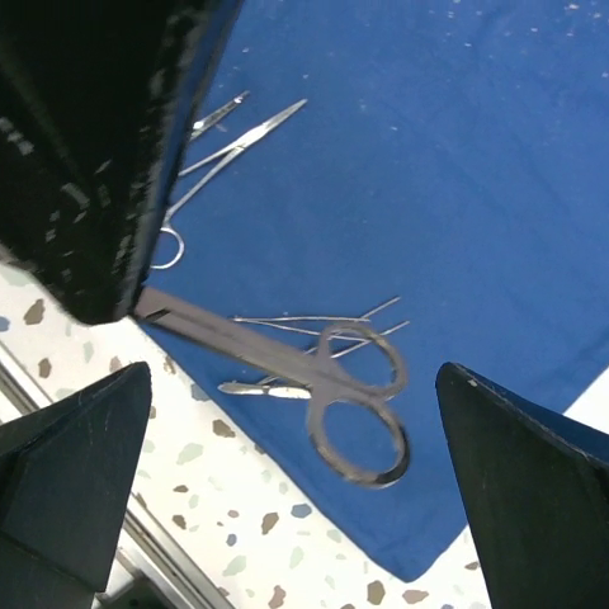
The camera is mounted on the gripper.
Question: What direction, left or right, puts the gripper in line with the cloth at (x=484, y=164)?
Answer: right

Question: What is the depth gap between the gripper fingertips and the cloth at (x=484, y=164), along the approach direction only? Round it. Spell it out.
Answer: twenty-five centimetres

